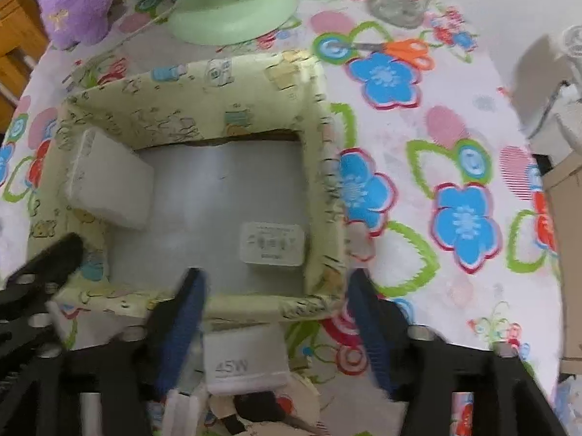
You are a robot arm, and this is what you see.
Considering true physical size, which is larger: the white block located at [109, 182] or the white charger? Answer: The white block
The pale yellow cartoon-print box located at [200, 79] is fixed in place; which horizontal direction should the white block located at [109, 182] be shifted to reach it? Answer: Right
Consider the white block located at [109, 182]. Is the white charger to its right or its left in the image? Answer: Right
To reach the pale yellow cartoon-print box located at [200, 79] in this image, which way should the white block located at [109, 182] go vertically? Answer: Up
In image coordinates, must the white charger move up or down to reach the pale yellow cartoon-print box located at [200, 79]? Answer: Up
